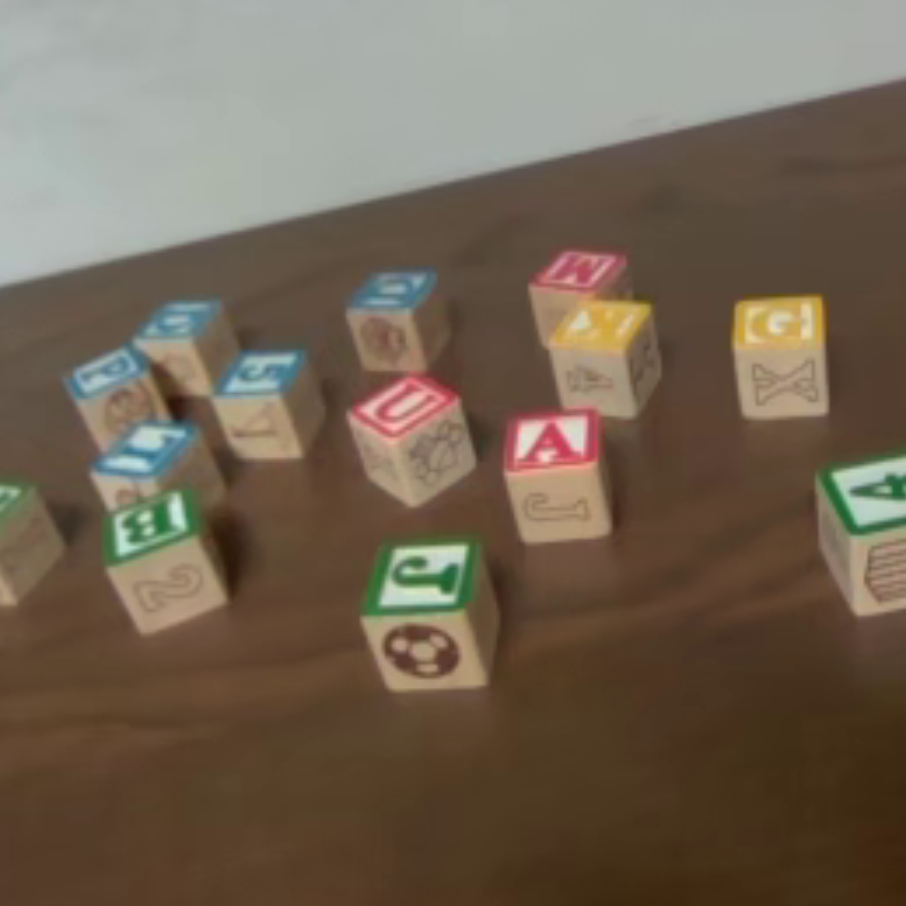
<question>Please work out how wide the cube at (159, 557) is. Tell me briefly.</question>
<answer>I'd put it at 3.2 cm.</answer>
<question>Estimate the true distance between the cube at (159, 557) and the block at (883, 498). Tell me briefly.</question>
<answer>Roughly 21.7 cm.</answer>
